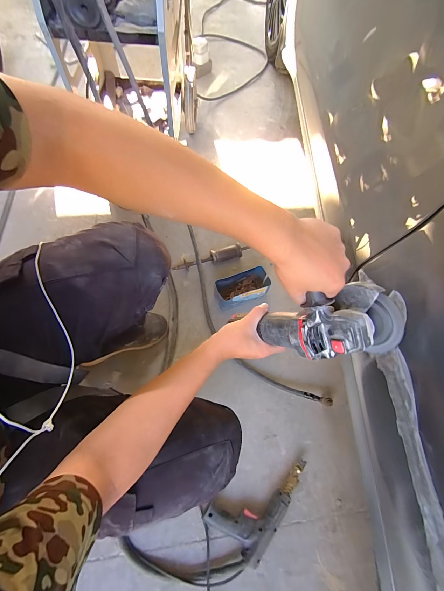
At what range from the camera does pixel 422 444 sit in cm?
29.4

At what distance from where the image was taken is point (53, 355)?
0.41m

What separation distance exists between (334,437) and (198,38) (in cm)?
172.6

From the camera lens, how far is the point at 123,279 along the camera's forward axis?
1.198ft

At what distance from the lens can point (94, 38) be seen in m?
0.65

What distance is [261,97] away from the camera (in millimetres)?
1262

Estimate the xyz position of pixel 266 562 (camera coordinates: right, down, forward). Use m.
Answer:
(0.103, 0.609, 0.591)

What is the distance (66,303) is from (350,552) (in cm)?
82.1

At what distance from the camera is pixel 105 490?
0.30 metres

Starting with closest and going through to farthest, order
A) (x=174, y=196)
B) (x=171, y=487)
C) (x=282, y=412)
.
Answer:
(x=174, y=196) < (x=171, y=487) < (x=282, y=412)

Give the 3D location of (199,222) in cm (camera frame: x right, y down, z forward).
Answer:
(-2.4, -7.7, 27.3)

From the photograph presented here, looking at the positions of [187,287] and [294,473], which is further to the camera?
[187,287]

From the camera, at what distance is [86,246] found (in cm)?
35.8

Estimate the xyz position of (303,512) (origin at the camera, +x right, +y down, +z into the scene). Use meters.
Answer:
(0.198, 0.530, 0.632)

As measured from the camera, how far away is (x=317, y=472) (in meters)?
0.67

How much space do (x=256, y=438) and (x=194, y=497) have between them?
31.8 cm

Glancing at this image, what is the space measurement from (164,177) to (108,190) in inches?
2.09

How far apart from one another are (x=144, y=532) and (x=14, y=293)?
0.61m

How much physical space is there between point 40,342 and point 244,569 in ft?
2.16

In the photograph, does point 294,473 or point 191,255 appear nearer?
point 294,473

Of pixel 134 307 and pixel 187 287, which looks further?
pixel 187 287

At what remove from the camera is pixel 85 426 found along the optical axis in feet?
1.33

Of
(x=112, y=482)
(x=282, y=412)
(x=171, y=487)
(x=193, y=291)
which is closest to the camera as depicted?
(x=112, y=482)
